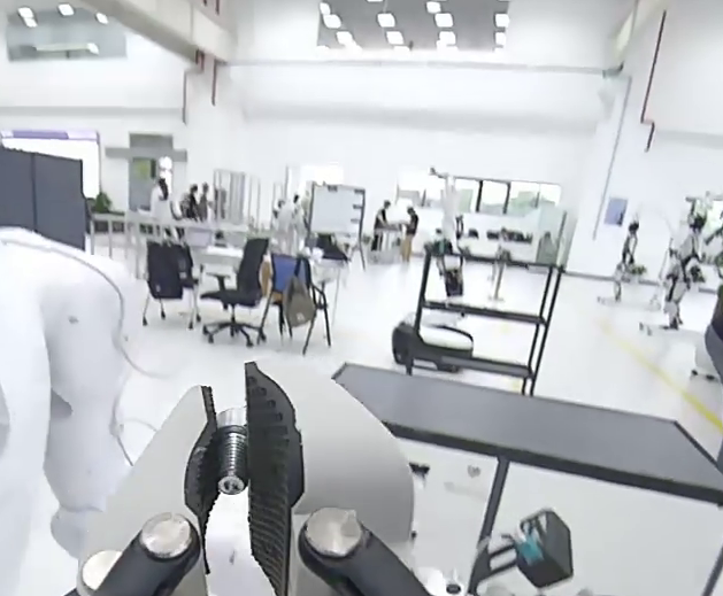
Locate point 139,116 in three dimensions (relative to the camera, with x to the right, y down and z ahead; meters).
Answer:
(-2.591, -2.076, 6.439)

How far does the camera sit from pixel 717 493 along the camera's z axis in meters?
0.887

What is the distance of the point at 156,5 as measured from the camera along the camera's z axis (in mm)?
6280

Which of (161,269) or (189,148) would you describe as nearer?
(161,269)

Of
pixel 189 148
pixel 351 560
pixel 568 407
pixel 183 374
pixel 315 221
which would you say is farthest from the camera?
pixel 189 148

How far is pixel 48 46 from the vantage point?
611.8 centimetres

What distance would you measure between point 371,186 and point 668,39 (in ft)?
11.466

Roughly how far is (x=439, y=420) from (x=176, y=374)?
115.50 inches

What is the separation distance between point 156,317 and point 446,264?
267.6 cm

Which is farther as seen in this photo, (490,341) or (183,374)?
(490,341)

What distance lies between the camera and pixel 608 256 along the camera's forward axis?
714.6 centimetres

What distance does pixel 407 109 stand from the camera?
23.463ft

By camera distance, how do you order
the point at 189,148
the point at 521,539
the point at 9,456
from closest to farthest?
the point at 9,456
the point at 521,539
the point at 189,148

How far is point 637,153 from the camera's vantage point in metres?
6.932

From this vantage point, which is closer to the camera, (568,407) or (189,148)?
(568,407)

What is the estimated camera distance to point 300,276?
4839 mm

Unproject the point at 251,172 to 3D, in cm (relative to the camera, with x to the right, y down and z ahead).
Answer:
(-148.3, -158.1, 725.9)

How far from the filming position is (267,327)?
5.037m

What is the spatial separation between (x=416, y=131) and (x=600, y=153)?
2.132 m

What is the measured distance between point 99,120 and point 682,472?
268.30 inches

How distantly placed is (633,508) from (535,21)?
23.427 ft

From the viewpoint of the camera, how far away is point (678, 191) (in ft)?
22.487

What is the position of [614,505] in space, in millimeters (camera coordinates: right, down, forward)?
(412, 340, 918)
